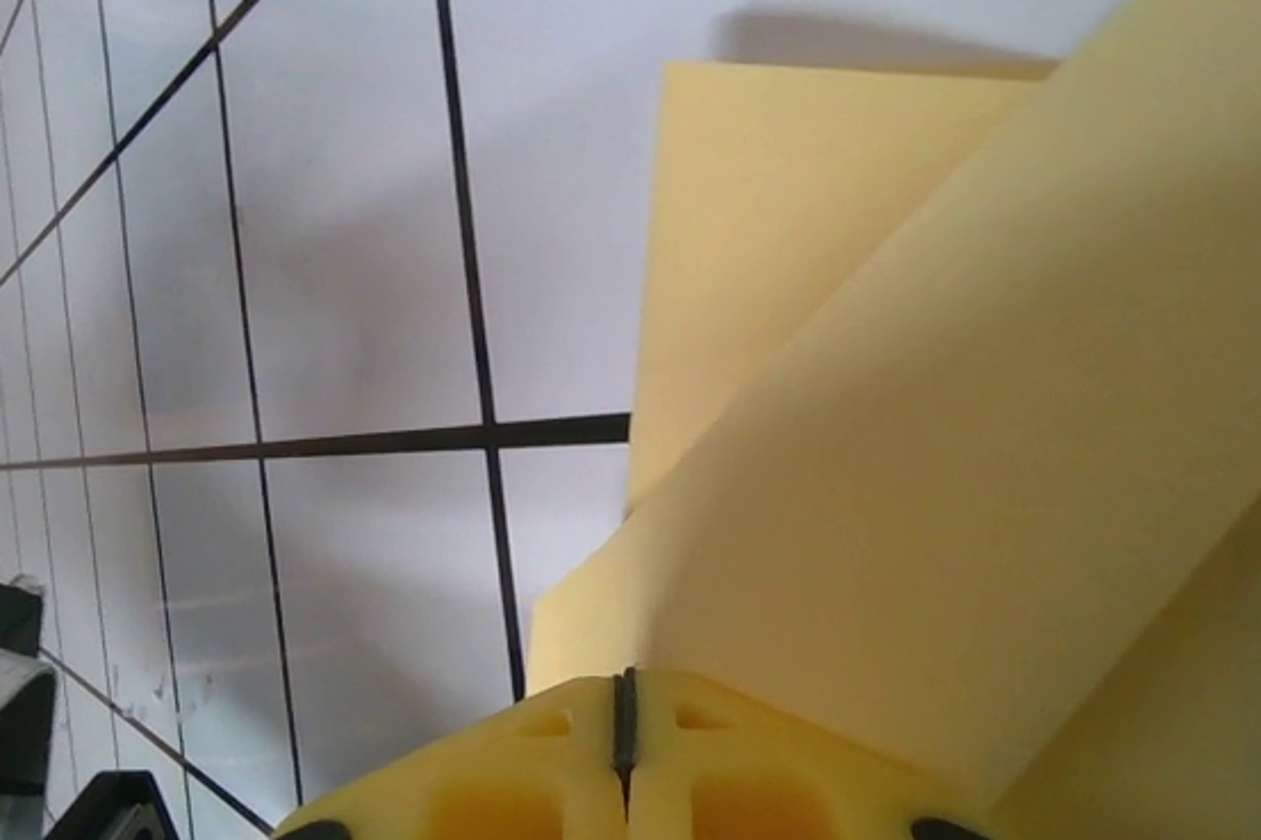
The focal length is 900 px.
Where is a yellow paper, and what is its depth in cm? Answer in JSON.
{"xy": [918, 538], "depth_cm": 7.2}
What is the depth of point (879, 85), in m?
0.081
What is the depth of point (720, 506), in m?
0.085
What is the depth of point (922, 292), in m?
0.071
